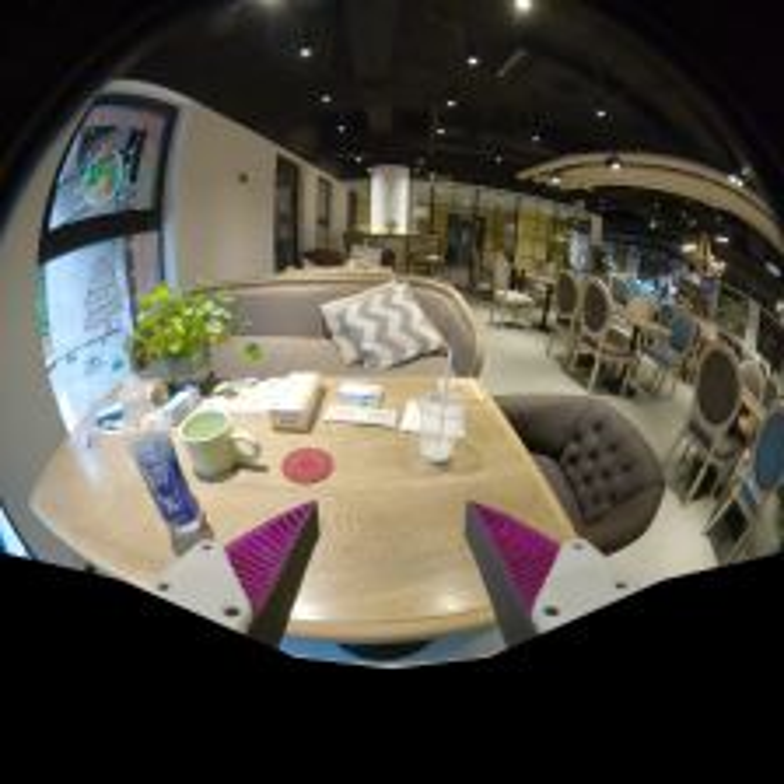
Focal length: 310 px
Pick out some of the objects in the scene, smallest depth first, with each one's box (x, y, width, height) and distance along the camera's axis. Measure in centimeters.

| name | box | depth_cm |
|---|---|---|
| clear plastic water bottle | [119, 374, 84, 158] | 27.3 |
| glass cup | [416, 392, 53, 74] | 48.3 |
| green mug | [178, 410, 81, 66] | 50.1 |
| red round coaster | [284, 448, 48, 35] | 50.6 |
| green potted plant | [130, 280, 132, 108] | 57.4 |
| brown tufted armchair | [497, 396, 168, 157] | 70.5 |
| gray chevron pillow | [340, 284, 104, 87] | 140.3 |
| gray sofa | [214, 270, 269, 108] | 162.7 |
| wooden dining chair | [567, 276, 70, 120] | 219.6 |
| wooden dining chair | [546, 270, 35, 94] | 258.1 |
| wooden dining chair | [490, 252, 46, 74] | 378.1 |

